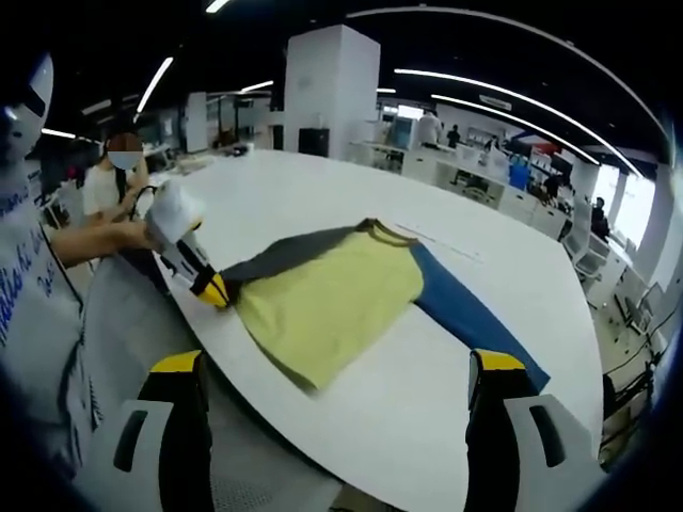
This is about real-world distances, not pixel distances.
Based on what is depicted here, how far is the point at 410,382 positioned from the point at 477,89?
6417 millimetres

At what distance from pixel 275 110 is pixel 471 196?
12.469ft

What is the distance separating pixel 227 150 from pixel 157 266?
1543 mm

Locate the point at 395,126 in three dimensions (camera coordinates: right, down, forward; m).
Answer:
(0.681, -1.532, 2.267)

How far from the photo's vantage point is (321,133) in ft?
8.520

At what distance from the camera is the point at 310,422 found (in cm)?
21.2

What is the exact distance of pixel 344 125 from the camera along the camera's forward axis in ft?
8.995

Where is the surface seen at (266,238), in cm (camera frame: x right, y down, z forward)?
(-17.6, -4.7, 54.2)

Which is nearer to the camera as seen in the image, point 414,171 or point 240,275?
point 240,275

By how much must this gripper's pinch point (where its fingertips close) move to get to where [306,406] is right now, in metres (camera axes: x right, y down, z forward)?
(-0.048, 0.127, 0.102)

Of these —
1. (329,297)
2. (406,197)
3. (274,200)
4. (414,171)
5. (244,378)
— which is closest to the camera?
(244,378)

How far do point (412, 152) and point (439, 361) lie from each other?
2433mm

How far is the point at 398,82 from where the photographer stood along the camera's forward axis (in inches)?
181.94

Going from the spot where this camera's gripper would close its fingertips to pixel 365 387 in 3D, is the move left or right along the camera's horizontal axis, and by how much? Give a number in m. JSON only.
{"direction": "right", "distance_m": 0.025}

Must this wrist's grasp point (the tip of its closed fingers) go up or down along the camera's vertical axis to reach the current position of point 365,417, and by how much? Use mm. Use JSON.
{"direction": "down", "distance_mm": 138}

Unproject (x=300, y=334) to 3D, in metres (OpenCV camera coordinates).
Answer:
(-0.054, 0.114, 0.318)

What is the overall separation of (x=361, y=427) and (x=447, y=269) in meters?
0.397

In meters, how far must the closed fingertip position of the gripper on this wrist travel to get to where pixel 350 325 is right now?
0.217

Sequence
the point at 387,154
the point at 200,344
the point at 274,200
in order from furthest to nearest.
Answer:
the point at 387,154 > the point at 274,200 > the point at 200,344

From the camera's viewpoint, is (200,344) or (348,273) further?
(348,273)

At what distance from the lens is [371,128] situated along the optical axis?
8.055 feet

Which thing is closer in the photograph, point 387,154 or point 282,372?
point 282,372

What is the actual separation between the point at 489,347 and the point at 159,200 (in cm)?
53.8

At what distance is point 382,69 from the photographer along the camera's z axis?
4000 millimetres

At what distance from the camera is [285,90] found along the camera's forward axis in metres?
2.738

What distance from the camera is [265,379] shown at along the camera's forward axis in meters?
0.255

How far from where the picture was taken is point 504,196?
176.9cm
